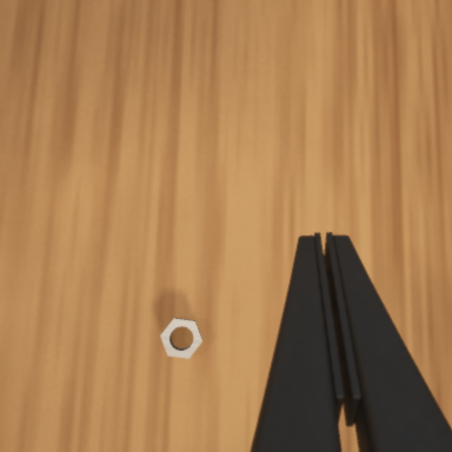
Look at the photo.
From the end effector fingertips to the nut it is 5 cm.
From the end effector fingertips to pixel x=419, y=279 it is 6 cm.
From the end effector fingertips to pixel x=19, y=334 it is 9 cm.
